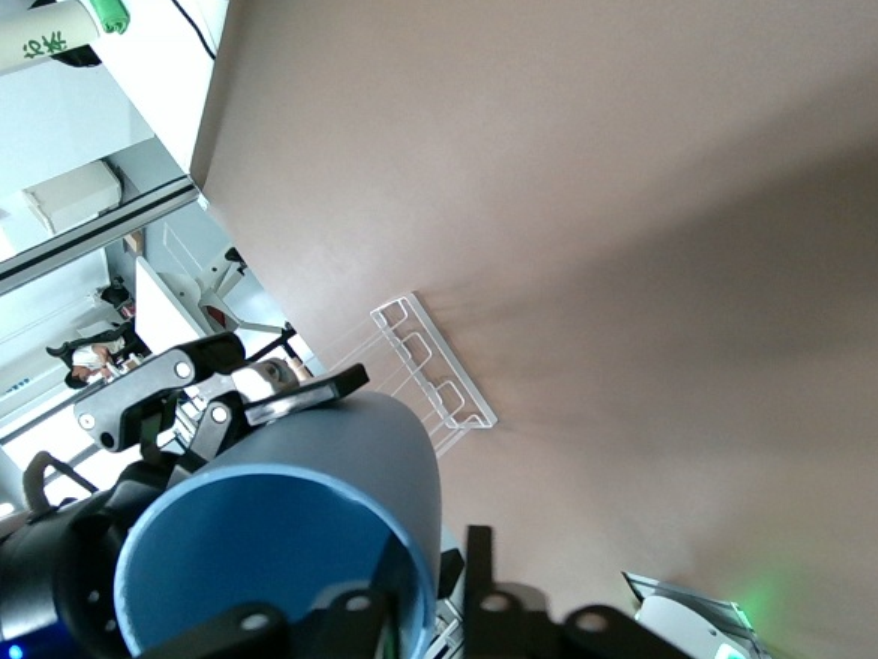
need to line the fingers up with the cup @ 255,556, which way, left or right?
Left

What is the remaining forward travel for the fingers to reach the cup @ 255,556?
~0.036 m

